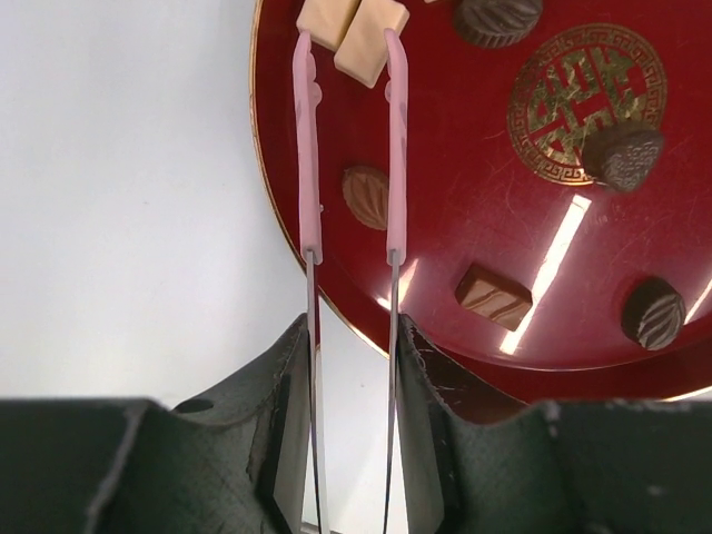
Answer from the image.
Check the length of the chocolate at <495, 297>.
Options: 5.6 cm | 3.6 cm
3.6 cm

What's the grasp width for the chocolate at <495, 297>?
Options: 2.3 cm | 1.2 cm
2.3 cm

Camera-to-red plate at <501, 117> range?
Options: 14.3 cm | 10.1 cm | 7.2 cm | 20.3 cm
20.3 cm

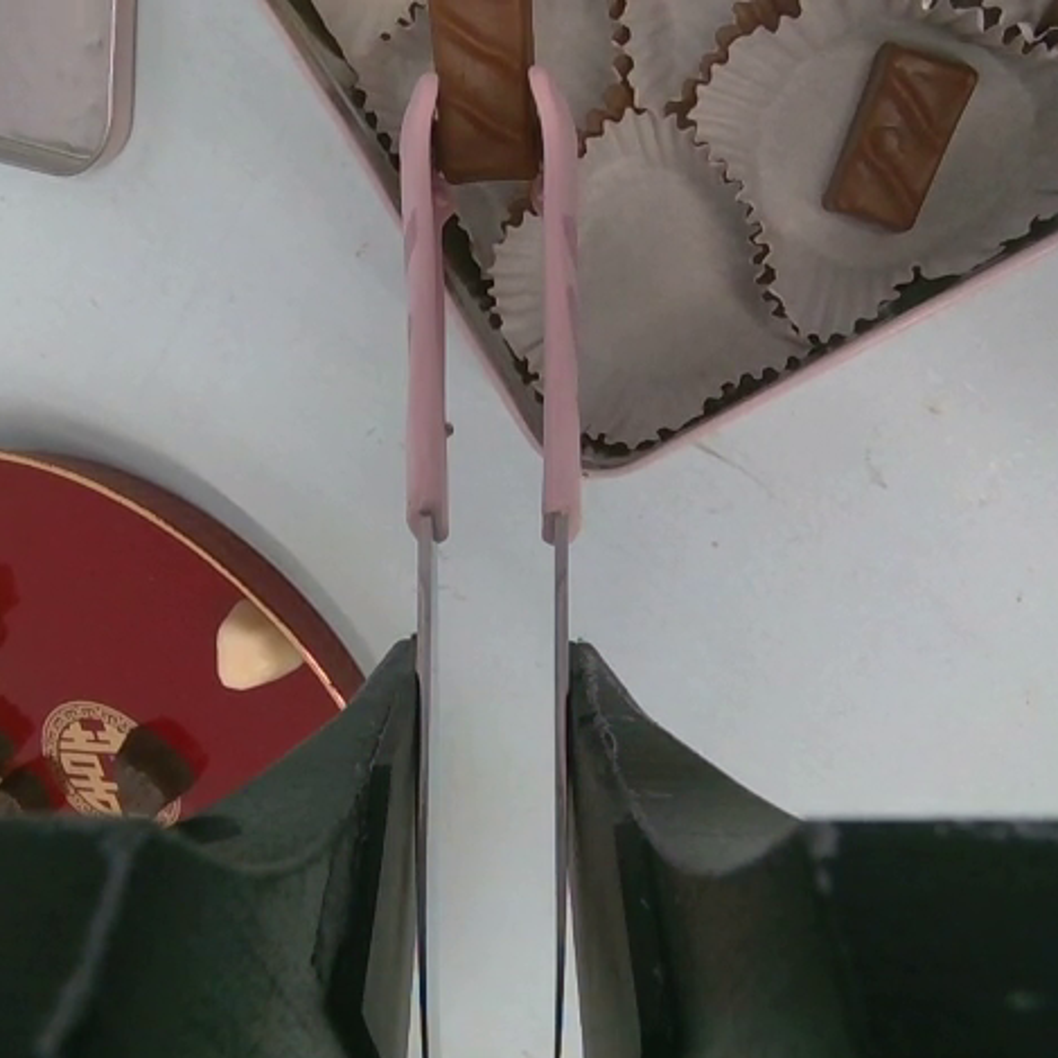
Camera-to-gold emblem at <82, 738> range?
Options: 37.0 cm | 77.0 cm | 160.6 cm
37.0 cm

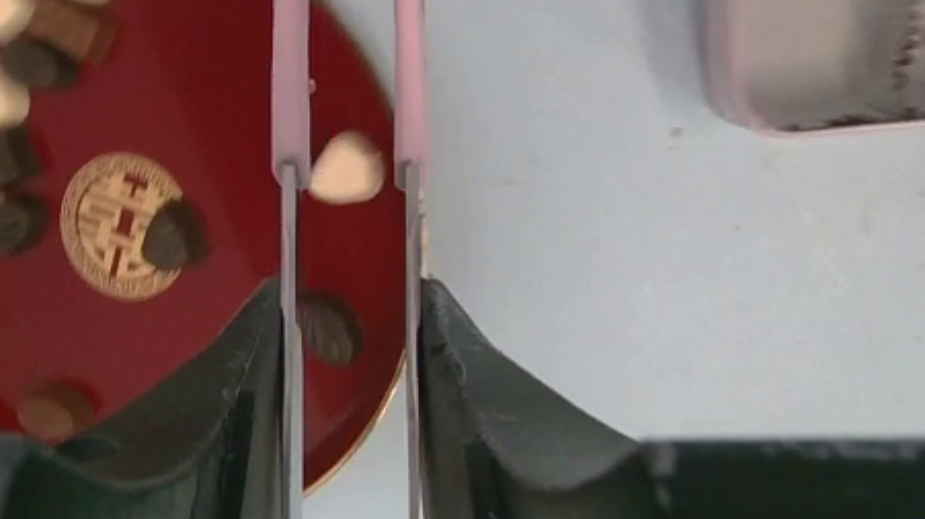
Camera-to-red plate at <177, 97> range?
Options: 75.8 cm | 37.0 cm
37.0 cm

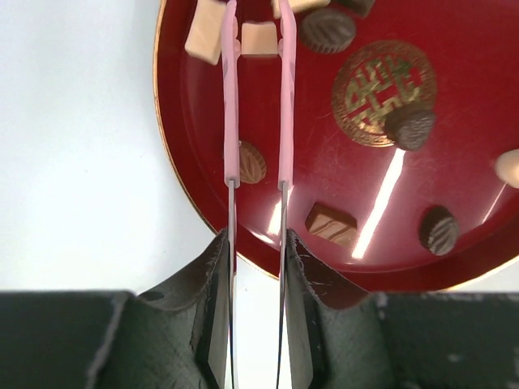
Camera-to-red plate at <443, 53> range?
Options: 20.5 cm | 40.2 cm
20.5 cm

